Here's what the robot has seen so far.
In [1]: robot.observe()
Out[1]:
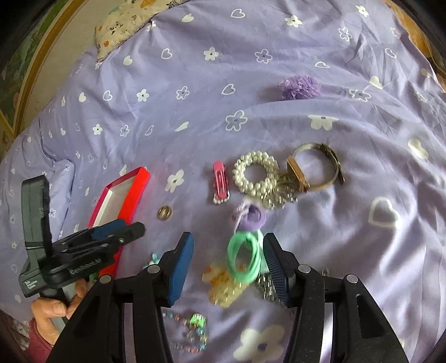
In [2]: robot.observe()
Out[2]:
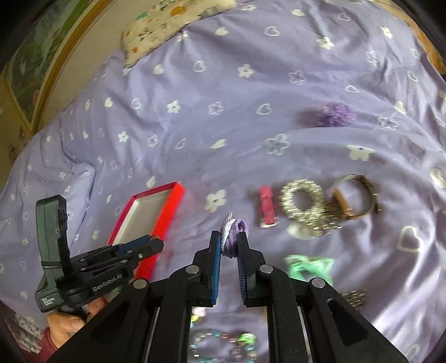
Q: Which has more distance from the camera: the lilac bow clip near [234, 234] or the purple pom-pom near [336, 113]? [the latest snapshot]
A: the purple pom-pom
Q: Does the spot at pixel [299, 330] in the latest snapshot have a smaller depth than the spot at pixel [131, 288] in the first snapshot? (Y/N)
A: Y
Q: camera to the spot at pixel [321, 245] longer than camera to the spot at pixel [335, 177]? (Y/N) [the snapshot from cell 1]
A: N
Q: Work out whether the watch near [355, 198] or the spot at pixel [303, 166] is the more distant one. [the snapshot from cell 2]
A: the spot at pixel [303, 166]
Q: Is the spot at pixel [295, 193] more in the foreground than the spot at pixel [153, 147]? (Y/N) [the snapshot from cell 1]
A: Y
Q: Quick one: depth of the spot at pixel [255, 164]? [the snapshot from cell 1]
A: 0.213 m
